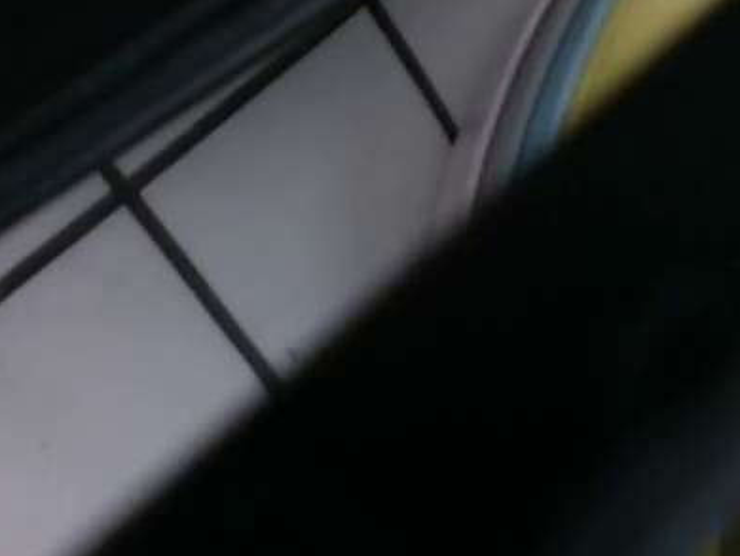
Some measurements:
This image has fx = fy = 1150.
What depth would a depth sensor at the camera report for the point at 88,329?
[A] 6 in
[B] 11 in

A

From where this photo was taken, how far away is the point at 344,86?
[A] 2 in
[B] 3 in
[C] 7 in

C

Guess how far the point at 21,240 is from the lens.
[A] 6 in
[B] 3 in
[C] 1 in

A

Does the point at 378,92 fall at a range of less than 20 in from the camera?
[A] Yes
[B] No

A

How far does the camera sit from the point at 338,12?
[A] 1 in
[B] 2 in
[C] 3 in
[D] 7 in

D

